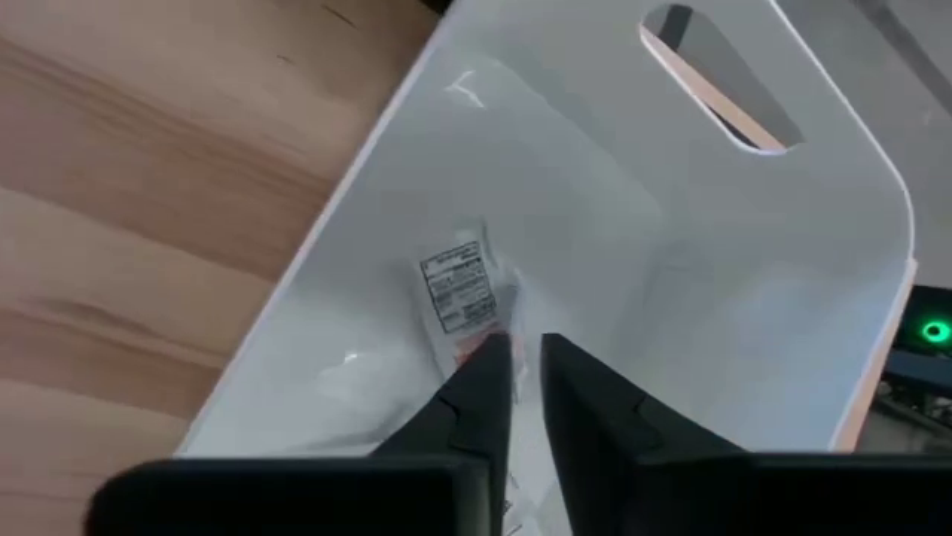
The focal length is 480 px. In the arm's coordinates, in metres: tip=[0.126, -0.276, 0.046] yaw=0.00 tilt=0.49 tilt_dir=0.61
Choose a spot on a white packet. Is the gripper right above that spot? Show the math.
White packet: at (467, 288)
Spot straight below the gripper: (450, 309)
Offset right in the image ≈ 0.007 m
Offset up in the image ≈ 0.007 m
Image right, in the arm's axes = (cos(yaw), sin(yaw)) = (cos(0.00), sin(0.00)) = (1.000, 0.000)
Image up, in the arm's axes = (-sin(yaw), cos(yaw)) = (0.000, 1.000)
Move = offset right * image right + offset up * image up = 0.007 * (1.000, 0.000) + 0.007 * (0.000, 1.000) = (0.007, 0.007) m
Target = tip + move = (0.126, -0.276) + (0.007, 0.007) = (0.133, -0.269) m
Length of the move = sqrt(0.007^2 + 0.007^2) = 0.010 m
Lined up (within 0.02 m)? 0.010 < 0.02, so yes
